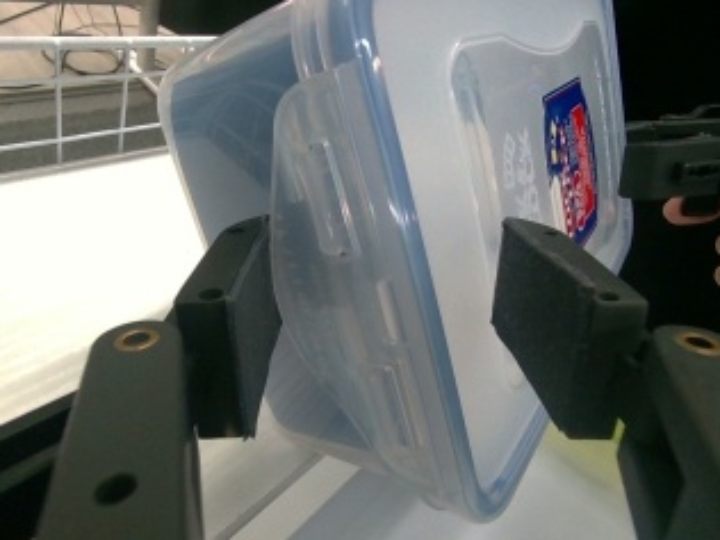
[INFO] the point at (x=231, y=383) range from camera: 8.5 cm
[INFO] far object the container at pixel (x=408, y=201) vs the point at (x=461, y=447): The point at (x=461, y=447)
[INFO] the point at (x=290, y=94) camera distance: 11.6 cm
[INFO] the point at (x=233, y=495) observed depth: 31.2 cm
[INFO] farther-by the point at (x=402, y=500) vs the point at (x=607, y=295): 28.6 cm
